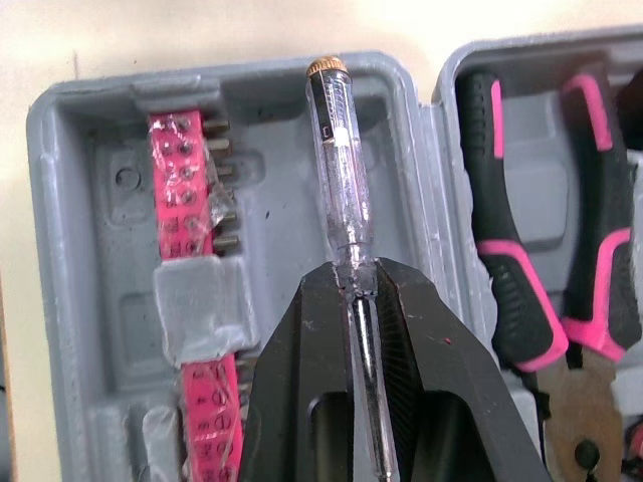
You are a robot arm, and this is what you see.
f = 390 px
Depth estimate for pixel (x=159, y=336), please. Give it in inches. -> 5.1 inches
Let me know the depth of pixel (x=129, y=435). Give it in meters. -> 0.123 meters
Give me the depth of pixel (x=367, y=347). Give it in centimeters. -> 8.8 centimeters
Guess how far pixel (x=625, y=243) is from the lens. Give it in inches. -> 5.1 inches
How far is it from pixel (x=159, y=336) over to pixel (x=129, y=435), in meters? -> 0.031 meters
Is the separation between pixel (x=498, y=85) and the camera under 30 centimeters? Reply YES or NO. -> YES
